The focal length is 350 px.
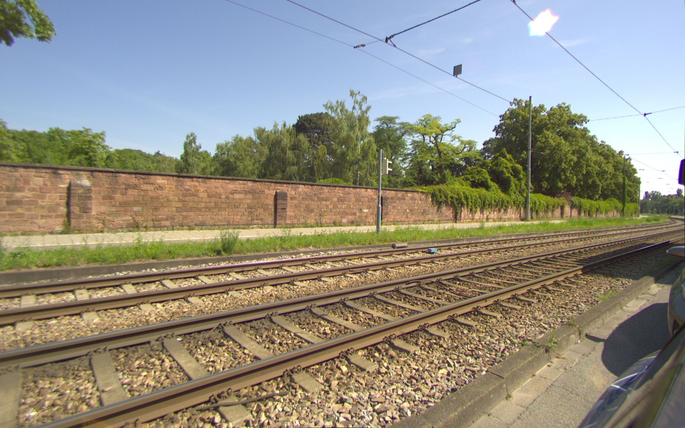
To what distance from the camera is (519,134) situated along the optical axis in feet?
159

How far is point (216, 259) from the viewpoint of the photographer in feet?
26.7

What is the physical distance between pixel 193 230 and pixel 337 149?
28847 mm

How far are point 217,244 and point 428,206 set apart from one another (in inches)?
661

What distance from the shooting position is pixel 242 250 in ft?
29.1

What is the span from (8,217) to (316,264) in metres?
9.19

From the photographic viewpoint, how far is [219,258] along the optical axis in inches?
323

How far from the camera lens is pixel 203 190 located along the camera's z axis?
45.3 feet

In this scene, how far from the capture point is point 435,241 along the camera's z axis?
13703 mm

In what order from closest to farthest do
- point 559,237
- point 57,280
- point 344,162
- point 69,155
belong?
point 57,280
point 559,237
point 344,162
point 69,155

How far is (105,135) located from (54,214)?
66.3 m

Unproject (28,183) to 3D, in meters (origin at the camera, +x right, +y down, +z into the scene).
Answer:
(-9.17, -0.74, 10.50)

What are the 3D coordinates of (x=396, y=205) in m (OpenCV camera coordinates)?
(3.49, -0.24, 21.16)

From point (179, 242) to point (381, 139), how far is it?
226 ft

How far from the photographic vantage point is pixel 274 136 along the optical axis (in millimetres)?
48941

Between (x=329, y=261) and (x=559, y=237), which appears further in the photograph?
(x=559, y=237)

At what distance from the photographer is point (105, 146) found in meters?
63.7

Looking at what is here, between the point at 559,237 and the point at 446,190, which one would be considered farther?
the point at 446,190

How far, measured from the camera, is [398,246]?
1210cm

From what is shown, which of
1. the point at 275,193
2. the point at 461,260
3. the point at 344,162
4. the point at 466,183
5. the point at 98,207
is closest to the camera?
the point at 461,260

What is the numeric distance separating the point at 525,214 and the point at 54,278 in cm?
3661

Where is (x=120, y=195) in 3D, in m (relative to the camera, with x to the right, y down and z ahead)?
(-7.40, -0.46, 12.02)

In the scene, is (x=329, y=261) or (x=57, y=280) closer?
(x=57, y=280)
